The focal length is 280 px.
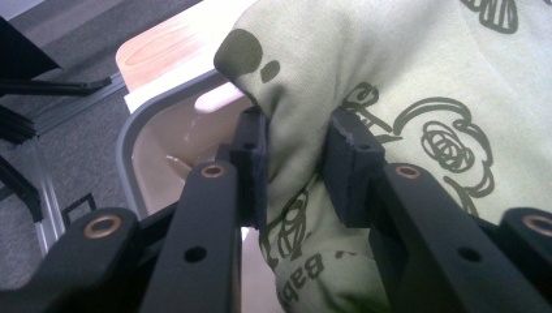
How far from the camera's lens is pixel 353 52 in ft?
0.313

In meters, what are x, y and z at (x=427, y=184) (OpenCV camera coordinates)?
(0.038, 0.007, 0.070)

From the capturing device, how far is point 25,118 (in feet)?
3.637

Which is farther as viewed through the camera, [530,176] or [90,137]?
[90,137]

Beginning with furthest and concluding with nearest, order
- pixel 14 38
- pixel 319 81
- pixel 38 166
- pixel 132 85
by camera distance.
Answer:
pixel 38 166 → pixel 14 38 → pixel 132 85 → pixel 319 81

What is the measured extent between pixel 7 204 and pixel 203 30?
1152 mm

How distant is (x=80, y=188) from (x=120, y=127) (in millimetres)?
261

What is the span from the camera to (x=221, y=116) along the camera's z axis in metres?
0.221

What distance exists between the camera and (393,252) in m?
0.072

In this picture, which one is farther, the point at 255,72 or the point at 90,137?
the point at 90,137

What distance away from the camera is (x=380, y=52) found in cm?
10.0

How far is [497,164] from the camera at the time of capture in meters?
0.098

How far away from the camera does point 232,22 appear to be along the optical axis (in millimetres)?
341

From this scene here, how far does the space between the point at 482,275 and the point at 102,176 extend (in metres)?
1.171

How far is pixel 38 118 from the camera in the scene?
113.9 centimetres

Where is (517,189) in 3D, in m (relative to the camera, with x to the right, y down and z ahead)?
(0.083, 0.011, 0.096)

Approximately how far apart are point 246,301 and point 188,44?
288 millimetres

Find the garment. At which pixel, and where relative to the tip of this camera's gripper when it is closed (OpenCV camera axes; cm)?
(389, 98), offset (3.7, -1.7, -0.4)
